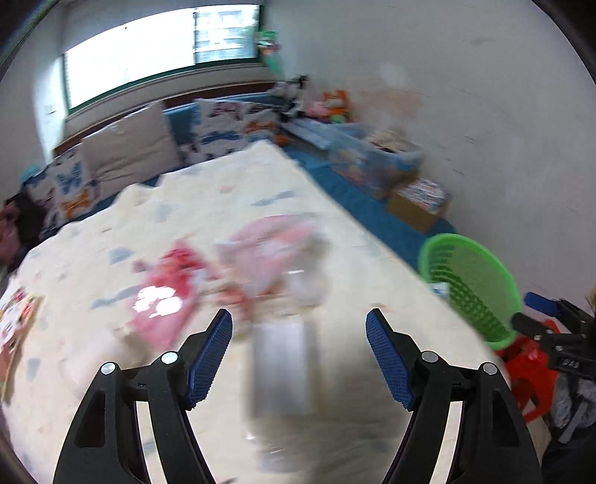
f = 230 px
The distance of the quilt seen at (208,194) from the green basket seen at (480,283) is about 115 cm.
The camera's distance to the green basket seen at (480,283) comes out to 83 cm.
For pixel (251,66) versus pixel (262,191), the deeper object is pixel (251,66).
The quilt seen at (208,194) appears at a camera distance of 41 cm.
Pixel (157,255) appears at a camera distance of 30 cm.
As for pixel (390,406) and pixel (381,86), the farther away is pixel (381,86).
The estimated depth of pixel (308,381) from the camera is 20 cm.
The actual distance between pixel (308,381) and pixel (390,406) is close to 9 cm.
